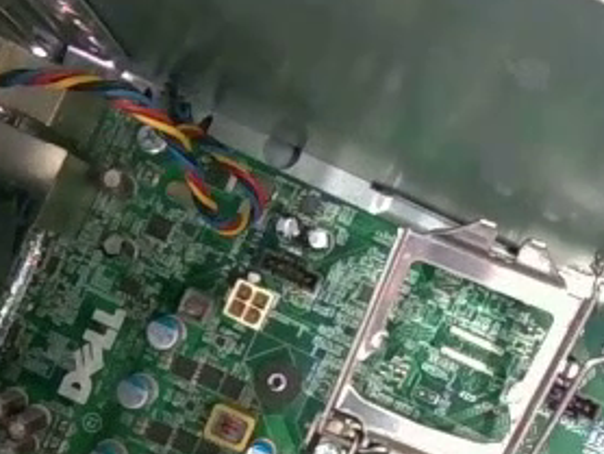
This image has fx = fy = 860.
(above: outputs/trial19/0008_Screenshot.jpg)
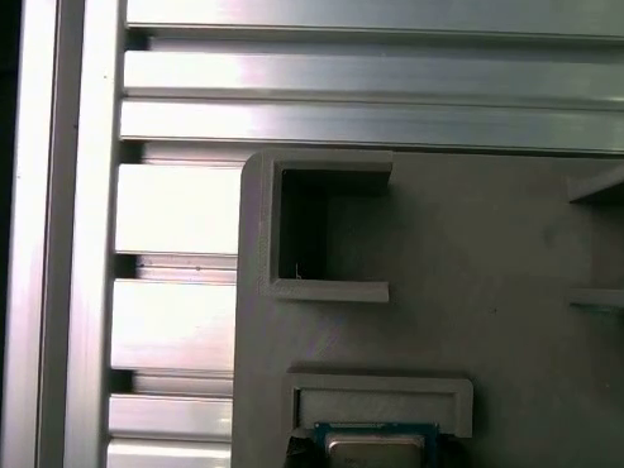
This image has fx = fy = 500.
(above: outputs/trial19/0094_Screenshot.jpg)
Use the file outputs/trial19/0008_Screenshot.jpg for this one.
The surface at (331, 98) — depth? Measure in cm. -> 16.7
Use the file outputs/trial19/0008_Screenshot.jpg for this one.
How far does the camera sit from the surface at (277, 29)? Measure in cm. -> 14.1
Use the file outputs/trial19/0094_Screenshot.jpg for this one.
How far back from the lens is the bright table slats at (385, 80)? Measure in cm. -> 17.5
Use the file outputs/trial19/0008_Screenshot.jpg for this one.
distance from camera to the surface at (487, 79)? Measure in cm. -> 11.7
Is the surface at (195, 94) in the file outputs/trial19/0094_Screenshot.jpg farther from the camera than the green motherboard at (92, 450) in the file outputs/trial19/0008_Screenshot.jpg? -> Nope
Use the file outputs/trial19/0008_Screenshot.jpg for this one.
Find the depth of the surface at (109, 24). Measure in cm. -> 19.5
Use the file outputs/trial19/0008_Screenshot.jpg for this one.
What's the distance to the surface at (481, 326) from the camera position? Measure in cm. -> 22.0
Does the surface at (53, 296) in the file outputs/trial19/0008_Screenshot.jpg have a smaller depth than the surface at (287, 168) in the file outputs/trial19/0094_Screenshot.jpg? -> Nope
